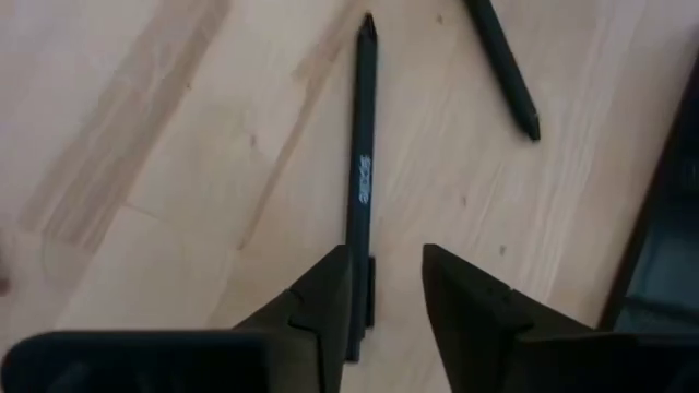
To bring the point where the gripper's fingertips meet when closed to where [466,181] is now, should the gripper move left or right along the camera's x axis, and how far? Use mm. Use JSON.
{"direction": "right", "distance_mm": 43}

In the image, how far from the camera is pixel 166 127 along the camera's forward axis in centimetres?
13.6

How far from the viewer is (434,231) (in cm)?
15.8

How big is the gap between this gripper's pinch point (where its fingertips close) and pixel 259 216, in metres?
0.058

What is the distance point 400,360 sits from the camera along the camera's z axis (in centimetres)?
15.0

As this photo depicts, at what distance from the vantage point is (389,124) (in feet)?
0.515

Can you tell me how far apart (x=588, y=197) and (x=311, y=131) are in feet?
0.471

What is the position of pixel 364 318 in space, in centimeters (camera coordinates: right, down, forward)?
(0.5, 5.0, 14.6)

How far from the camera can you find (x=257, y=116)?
14.4cm

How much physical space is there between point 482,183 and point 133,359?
0.513 ft

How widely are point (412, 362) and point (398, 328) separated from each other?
0.64 inches

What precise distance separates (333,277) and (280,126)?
0.086 m

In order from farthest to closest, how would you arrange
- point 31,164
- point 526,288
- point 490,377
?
1. point 526,288
2. point 31,164
3. point 490,377

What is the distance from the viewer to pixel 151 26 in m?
0.137

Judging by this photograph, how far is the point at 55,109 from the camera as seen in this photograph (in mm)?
127

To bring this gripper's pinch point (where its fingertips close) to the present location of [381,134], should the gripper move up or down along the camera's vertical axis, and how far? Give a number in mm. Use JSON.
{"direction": "up", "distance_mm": 46}

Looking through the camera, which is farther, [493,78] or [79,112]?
[493,78]

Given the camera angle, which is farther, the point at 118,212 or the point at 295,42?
the point at 295,42

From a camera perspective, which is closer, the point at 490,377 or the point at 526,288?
the point at 490,377

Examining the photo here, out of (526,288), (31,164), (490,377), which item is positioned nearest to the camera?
(490,377)

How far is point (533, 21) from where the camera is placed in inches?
7.09

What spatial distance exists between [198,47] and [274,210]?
72 millimetres

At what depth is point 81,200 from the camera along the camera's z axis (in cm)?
12.7

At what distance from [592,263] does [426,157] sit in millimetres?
103

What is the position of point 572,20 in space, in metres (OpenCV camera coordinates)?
(0.118, -0.095, 0.186)

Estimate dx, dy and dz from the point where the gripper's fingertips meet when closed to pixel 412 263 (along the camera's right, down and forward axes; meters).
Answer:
(0.016, 0.010, 0.045)

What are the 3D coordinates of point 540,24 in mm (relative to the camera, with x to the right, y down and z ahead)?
(97, -90, 181)
